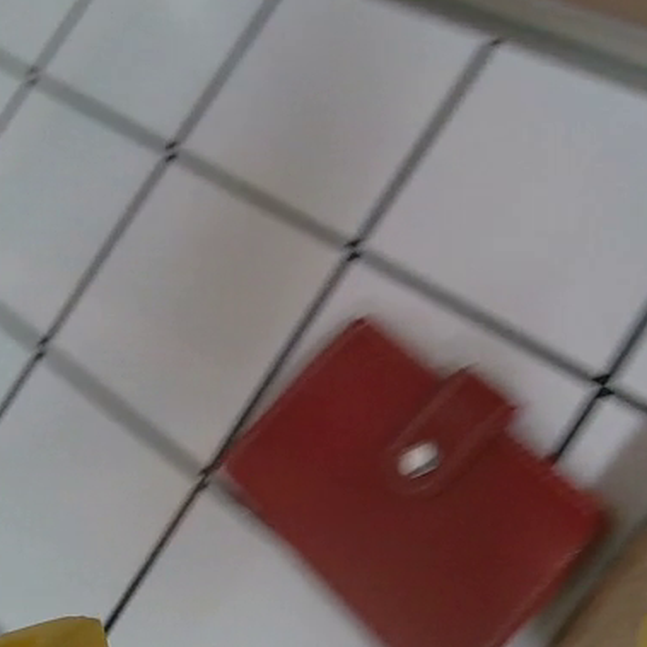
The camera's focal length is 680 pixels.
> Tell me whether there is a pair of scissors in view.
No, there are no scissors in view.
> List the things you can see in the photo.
A red wallet with a snap strap, a white surface with a grid of dark lines, and a bit of something yellow at the bottom-left edge are in view.
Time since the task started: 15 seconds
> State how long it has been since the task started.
It has been 15 seconds since the task started.
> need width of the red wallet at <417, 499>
About 4.1 inches
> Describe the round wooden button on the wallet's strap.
The fastener on the strap isn't wooden; it looks like a shiny, silvery metal snap.
